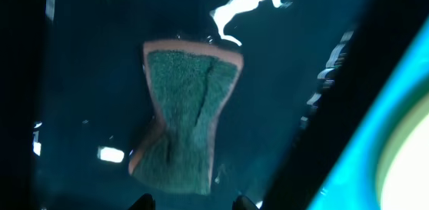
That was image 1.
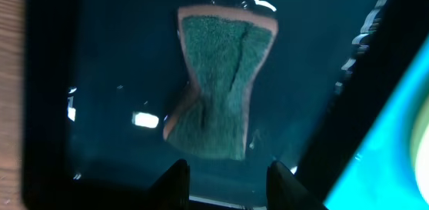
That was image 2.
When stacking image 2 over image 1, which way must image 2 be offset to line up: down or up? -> down
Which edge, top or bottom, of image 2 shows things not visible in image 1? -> bottom
